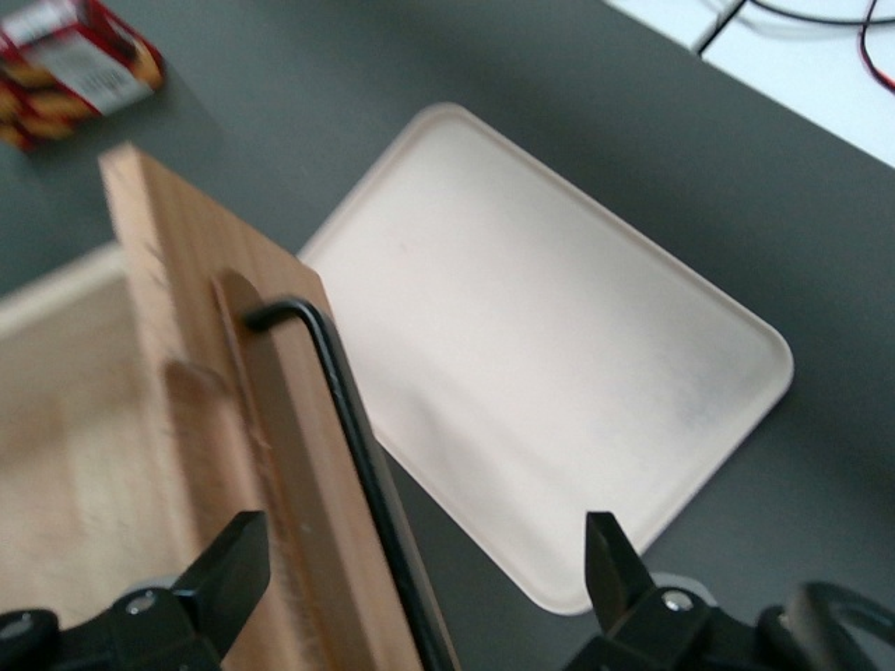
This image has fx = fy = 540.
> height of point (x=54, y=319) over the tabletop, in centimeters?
25.0 centimetres.
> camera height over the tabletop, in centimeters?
43.8 centimetres.
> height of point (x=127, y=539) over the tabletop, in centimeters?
20.7 centimetres.
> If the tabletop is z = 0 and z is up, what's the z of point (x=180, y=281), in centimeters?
29.1 centimetres.
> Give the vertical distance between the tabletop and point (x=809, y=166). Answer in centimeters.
0.0 centimetres.
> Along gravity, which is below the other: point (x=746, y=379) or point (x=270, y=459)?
Point (x=746, y=379).
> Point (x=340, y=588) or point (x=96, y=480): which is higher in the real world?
Point (x=340, y=588).
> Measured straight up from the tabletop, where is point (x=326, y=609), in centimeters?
26.7 centimetres.
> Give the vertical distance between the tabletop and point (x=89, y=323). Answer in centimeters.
23.9 centimetres.
